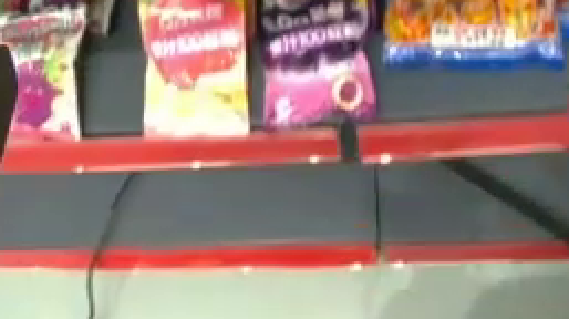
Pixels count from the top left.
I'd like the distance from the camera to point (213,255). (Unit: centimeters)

Approx. 112 cm.

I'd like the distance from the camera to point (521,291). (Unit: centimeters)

Approx. 109 cm.

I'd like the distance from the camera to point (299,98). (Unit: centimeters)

Approx. 70 cm.

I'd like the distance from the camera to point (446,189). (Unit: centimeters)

Approx. 107 cm.

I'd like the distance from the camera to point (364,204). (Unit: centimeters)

Approx. 108 cm.

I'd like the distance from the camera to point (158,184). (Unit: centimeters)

Approx. 114 cm.

